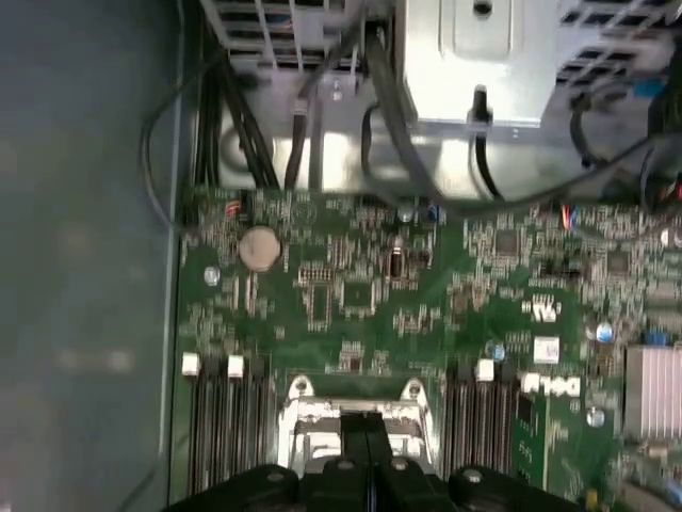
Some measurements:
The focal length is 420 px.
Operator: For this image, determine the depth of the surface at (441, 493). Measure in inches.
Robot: Depth: 3.7 inches.
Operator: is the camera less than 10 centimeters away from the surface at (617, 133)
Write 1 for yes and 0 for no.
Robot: 0
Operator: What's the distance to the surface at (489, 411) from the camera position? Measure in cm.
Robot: Estimated at 20.5 centimeters.
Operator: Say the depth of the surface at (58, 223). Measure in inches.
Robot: I'd say 4.6 inches.
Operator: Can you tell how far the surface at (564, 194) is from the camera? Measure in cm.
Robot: About 20.3 centimeters from the camera.
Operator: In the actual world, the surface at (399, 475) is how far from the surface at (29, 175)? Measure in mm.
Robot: Close to 117 millimeters.
